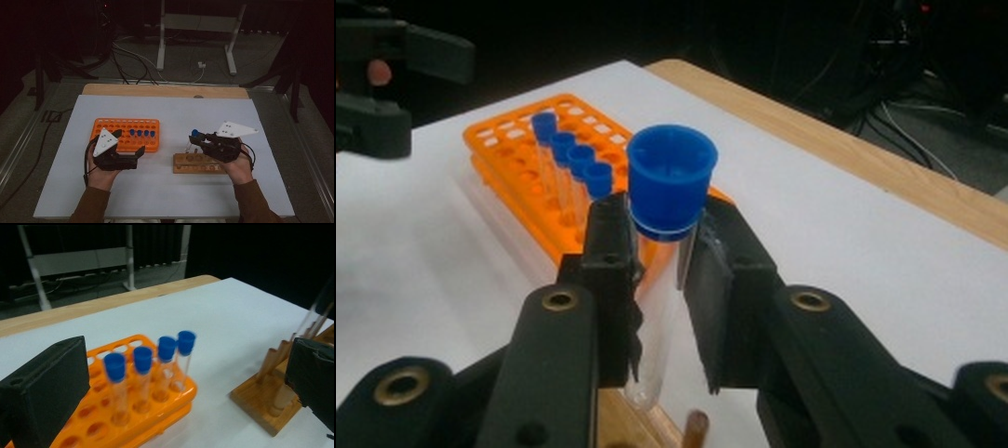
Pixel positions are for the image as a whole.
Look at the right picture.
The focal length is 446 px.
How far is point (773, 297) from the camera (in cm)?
6.9
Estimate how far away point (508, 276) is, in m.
0.342
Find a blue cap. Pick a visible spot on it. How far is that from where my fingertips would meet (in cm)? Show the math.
Where the fingertips would meet: at (649, 234), depth ≈ 11.2 cm
Blue cap: at (673, 180), depth ≈ 7.0 cm
Ahead = object depth - fingertip depth = 7.0 - 11.2 = -4.2 cm
Right of the fingertips ≈ 0.0 cm
Down from the fingertips ≈ -1.1 cm
Total distance = √(ahead² + right² + down²) = √((-4.2)² + 0.0² + (-1.1)²) = 4.3 cm
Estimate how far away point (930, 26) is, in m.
1.731
